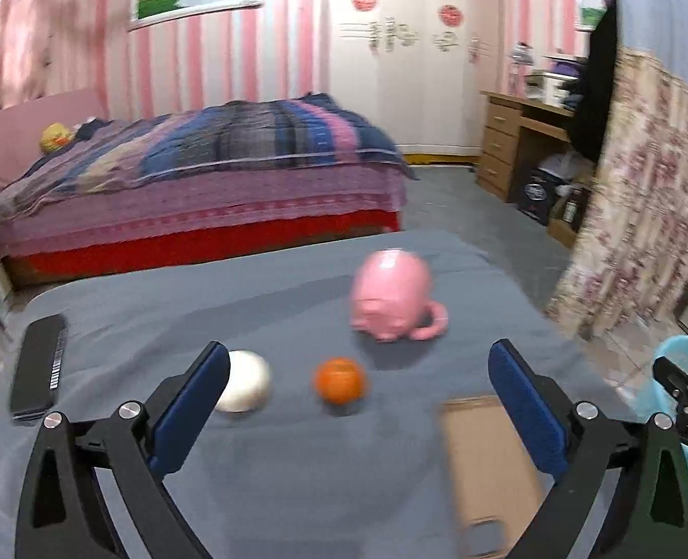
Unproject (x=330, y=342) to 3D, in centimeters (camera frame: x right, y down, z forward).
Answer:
(-1.4, 6.4, 32.1)

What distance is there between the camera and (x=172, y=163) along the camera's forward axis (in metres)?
0.989

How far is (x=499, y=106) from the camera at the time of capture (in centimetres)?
176.1

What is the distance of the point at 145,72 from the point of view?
2.072 meters

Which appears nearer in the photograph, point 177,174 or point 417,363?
point 417,363

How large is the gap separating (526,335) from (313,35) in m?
3.055

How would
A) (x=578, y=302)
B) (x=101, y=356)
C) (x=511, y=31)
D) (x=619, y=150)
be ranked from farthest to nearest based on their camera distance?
(x=511, y=31) → (x=578, y=302) → (x=619, y=150) → (x=101, y=356)

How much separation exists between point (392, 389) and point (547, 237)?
5.752 ft

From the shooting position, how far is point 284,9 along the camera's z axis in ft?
6.752

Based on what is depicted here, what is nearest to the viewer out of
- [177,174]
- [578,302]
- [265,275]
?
[265,275]

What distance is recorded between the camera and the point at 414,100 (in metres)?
2.262

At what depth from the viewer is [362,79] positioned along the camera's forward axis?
2.095 m

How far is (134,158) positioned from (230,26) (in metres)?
2.076

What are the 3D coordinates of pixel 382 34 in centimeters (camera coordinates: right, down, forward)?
(27.8, -187.2, 189.9)

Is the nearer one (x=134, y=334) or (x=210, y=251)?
(x=134, y=334)

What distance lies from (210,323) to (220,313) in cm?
1.6

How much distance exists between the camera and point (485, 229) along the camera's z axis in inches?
64.14

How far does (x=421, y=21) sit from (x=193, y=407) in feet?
9.253

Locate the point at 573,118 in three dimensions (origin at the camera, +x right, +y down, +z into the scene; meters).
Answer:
(1.131, -0.777, 1.113)

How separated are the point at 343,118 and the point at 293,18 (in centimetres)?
190.1

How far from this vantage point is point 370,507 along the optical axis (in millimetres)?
186

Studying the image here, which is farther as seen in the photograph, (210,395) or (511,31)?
(511,31)

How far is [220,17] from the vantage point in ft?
6.453
